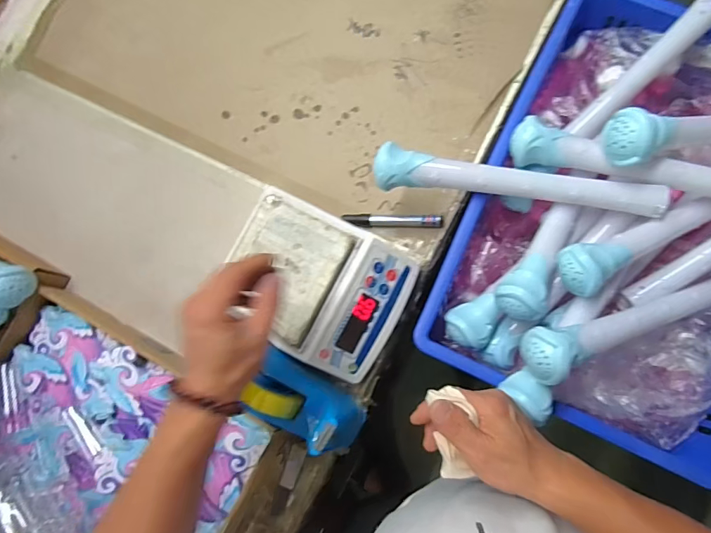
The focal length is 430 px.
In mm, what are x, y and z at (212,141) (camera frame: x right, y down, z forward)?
(-201, -180, 672)

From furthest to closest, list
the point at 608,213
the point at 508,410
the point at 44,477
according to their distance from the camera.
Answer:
the point at 44,477 → the point at 608,213 → the point at 508,410

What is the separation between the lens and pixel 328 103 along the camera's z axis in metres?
0.650

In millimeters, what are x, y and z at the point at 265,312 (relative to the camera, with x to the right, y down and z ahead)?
(-70, 38, 364)

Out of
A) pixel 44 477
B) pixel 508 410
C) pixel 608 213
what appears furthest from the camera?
pixel 44 477

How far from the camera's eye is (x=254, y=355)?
1.157ft

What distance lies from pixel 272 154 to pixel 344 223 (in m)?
0.181

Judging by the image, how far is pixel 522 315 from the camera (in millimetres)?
429

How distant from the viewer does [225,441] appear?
55.5 centimetres

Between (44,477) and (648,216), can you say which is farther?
(44,477)

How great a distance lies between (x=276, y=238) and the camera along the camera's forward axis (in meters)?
0.542

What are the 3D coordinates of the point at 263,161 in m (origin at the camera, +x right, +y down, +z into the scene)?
(-0.126, -0.150, 0.654)

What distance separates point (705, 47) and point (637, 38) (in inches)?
2.98

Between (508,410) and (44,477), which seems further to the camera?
(44,477)

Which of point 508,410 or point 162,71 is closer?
point 508,410

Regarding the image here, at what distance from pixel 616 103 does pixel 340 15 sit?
42.0 cm

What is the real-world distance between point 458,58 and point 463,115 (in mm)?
91

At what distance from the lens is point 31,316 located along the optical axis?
64.1cm

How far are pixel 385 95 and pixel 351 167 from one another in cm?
11.6

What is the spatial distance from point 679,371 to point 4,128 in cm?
100.1

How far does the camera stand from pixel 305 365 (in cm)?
53.5

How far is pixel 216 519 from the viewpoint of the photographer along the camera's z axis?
0.538 meters

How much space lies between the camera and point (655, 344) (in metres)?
0.443
